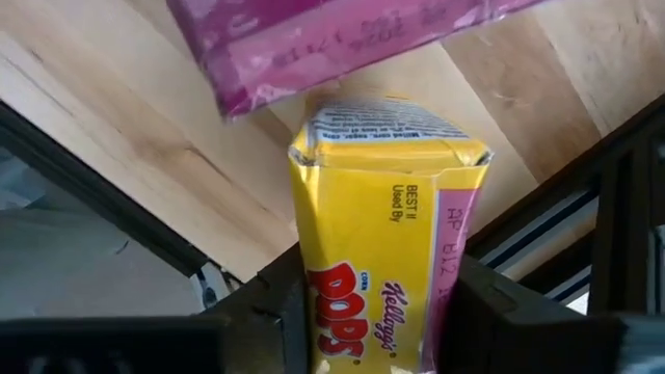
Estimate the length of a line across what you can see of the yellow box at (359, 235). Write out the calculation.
Physical size ≈ 3.5 cm
Opposite edges: (299, 235), (466, 235)
Size in pixels = 466 - 299 = 167 px
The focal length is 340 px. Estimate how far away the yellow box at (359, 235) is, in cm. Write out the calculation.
Depth = focal length · physical size / size in pixels = 340 · 3.5 / 167 = 7.1 cm
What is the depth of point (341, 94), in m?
0.178
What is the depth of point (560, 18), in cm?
17.1
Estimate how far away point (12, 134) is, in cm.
17.6
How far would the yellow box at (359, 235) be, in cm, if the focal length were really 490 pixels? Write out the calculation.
Depth = focal length · physical size / size in pixels = 490 · 3.5 / 167 = 10.3 cm
